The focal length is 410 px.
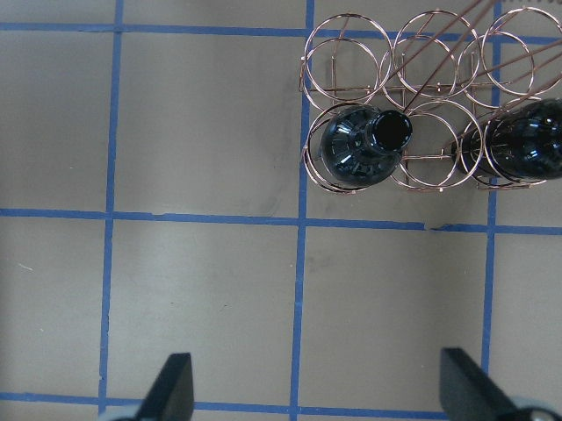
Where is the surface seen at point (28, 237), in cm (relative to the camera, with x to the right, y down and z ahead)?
(-33.0, 3.8, 51.8)

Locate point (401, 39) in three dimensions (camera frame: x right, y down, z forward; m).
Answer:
(0.145, -0.212, 0.509)

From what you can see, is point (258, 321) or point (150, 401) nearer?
point (150, 401)

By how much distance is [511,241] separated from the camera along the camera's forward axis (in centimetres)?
50.9

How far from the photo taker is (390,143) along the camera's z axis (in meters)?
0.257

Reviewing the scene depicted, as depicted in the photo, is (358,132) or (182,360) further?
(358,132)

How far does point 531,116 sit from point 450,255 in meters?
0.211

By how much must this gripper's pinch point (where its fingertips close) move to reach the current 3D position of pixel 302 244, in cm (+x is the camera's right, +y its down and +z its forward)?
(1.0, -1.4, 35.4)

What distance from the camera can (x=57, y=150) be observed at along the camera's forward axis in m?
0.517

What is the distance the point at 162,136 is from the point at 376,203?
28.3cm

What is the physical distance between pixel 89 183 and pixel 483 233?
0.503m

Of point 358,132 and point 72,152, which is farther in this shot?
point 72,152

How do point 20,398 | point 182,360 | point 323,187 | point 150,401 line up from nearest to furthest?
point 150,401, point 182,360, point 323,187, point 20,398

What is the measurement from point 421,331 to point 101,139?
47.4cm

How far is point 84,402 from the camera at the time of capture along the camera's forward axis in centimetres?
51.8

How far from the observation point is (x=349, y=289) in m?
0.513

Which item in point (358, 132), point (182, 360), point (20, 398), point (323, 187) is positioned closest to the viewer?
point (182, 360)

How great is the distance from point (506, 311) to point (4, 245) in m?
0.644

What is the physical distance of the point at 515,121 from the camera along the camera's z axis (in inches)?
14.52

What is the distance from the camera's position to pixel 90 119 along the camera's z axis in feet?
1.692

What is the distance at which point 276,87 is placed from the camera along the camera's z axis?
1.681ft

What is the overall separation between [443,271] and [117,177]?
43.0 centimetres

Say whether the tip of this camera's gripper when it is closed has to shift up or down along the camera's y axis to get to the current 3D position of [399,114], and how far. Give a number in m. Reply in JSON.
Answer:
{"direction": "up", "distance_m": 0.119}

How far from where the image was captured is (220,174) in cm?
51.4

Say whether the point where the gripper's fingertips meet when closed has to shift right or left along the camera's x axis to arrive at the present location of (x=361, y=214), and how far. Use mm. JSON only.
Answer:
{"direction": "right", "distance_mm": 84}

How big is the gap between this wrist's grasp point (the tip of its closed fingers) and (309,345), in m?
0.373

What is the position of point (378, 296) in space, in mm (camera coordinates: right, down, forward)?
(116, 111, 512)
